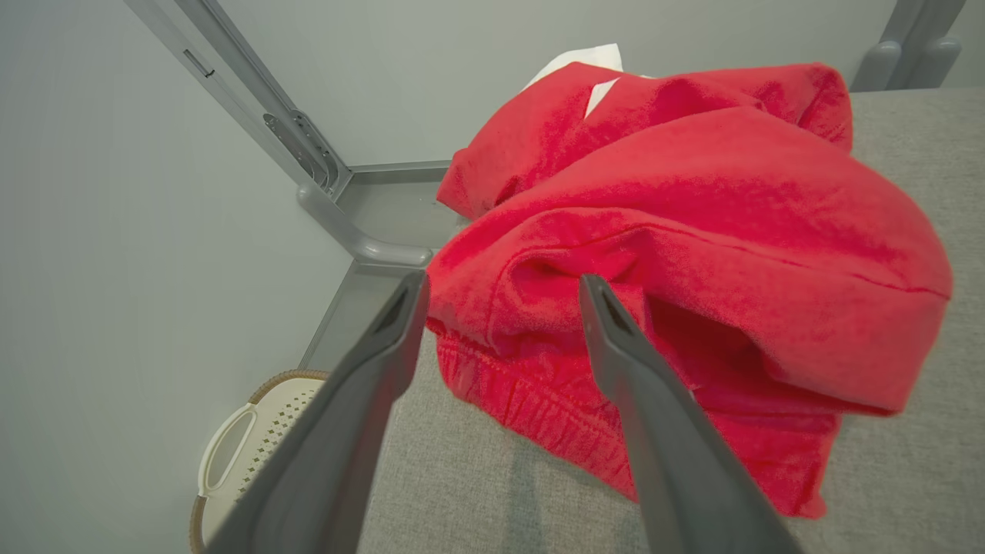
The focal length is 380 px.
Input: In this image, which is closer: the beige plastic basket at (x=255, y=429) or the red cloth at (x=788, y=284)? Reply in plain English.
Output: Going with the red cloth.
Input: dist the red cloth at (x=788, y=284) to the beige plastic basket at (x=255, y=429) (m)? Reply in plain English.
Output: Approximately 0.636 metres.
